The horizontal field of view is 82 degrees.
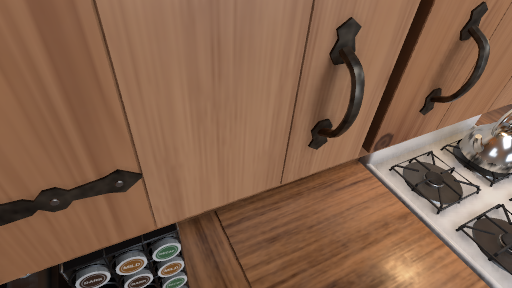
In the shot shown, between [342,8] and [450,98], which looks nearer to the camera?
[342,8]

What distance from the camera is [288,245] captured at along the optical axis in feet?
2.529

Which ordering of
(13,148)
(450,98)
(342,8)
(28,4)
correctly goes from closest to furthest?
(28,4) < (13,148) < (342,8) < (450,98)

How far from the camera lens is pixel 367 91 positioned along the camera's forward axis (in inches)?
11.61

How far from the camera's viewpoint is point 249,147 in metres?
0.267

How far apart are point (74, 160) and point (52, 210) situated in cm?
4.6

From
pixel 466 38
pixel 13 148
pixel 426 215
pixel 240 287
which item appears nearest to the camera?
pixel 13 148

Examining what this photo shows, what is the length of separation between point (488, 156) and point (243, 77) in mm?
1097

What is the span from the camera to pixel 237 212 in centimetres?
83.8

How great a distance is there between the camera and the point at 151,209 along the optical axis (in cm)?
26.0

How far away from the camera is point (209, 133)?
235mm

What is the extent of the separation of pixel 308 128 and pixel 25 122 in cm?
21.8

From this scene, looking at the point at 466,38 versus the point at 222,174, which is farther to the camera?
the point at 466,38

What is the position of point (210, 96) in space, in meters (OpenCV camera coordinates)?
(-0.033, -0.034, 0.213)

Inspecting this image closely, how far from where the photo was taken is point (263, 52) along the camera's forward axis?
210 millimetres

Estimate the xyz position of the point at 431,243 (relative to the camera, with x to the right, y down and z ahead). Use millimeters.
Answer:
(477, 270, 803)

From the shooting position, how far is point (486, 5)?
29.2 centimetres

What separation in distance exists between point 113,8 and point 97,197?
5.48 inches

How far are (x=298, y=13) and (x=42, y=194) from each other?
8.35 inches

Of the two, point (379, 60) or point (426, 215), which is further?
point (426, 215)

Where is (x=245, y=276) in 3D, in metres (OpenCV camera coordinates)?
(-0.025, 0.316, 0.705)

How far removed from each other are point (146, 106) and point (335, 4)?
15.1 centimetres

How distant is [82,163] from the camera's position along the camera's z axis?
0.200m
